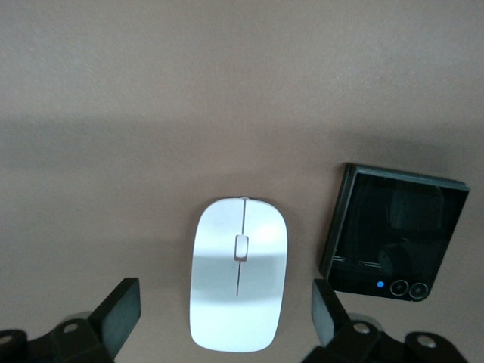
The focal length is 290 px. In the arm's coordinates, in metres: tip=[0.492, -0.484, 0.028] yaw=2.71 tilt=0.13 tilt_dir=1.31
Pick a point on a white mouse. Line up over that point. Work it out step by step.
White mouse: pixel (240, 283)
Spot straight below the gripper: (226, 281)
Error right in the image: about 0.008 m
Error up in the image: about -0.002 m
Image right, in the arm's axes = (cos(yaw), sin(yaw)) = (cos(2.71), sin(2.71)) = (-0.908, 0.418)
Image up, in the arm's axes = (-sin(yaw), cos(yaw)) = (-0.418, -0.908)
Move = error right * image right + error up * image up = 0.008 * (-0.908, 0.418) + (-0.002) * (-0.418, -0.908) = (-0.006, 0.005) m
Goal = tip + move = (0.492, -0.484) + (-0.006, 0.005) = (0.486, -0.479) m
Distance to move = sqrt((-0.006)^2 + 0.005^2) = 0.008 m
Lined up already (within 0.02 m)? 0.008 < 0.02, so yes
